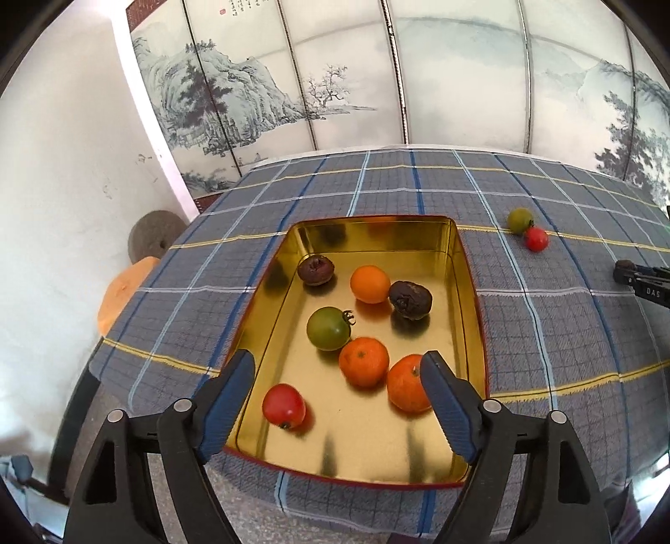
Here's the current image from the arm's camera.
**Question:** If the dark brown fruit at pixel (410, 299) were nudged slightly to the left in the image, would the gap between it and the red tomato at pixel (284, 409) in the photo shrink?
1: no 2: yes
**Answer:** 2

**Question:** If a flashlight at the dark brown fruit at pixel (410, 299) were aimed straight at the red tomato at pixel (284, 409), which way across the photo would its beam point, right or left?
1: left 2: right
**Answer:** 1

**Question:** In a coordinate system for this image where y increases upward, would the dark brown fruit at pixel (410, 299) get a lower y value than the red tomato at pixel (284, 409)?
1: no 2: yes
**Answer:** 1

